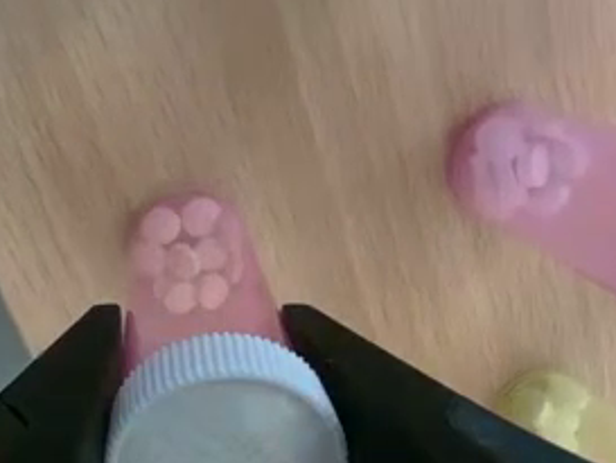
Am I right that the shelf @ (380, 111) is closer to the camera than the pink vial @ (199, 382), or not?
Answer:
No.
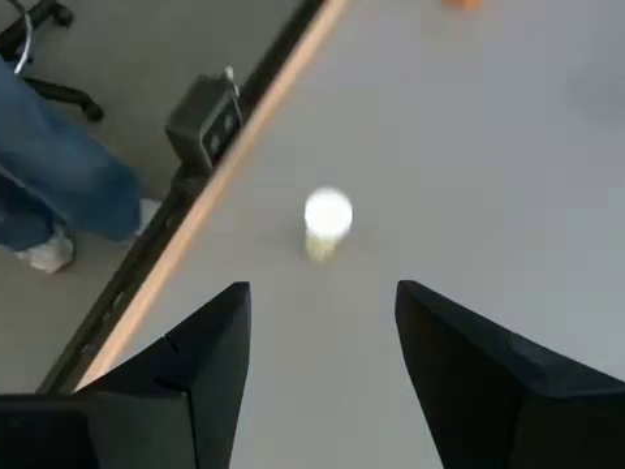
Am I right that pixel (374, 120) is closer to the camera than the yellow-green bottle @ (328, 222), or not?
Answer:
No.
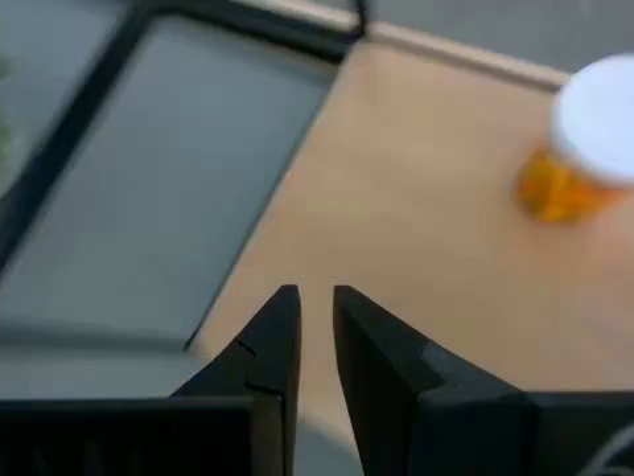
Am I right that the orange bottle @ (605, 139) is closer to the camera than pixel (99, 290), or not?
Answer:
Yes.
